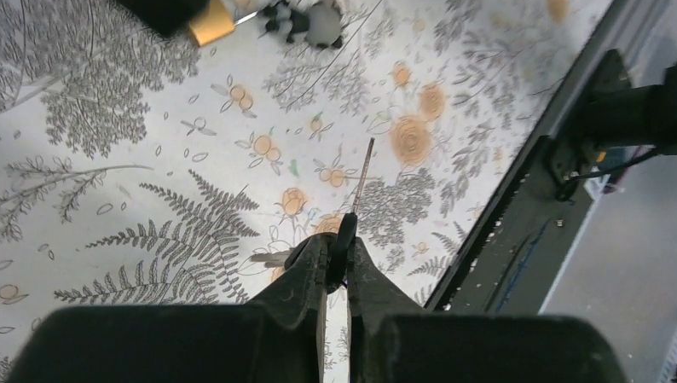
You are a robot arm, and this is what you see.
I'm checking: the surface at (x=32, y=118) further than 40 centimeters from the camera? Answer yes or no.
No
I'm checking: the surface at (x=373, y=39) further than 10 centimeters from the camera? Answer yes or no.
Yes
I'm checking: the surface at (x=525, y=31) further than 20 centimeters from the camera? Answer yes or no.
Yes
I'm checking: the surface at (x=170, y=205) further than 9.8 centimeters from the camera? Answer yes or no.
Yes
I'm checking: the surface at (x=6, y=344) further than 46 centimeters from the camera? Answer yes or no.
No
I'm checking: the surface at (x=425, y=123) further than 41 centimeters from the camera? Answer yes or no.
No
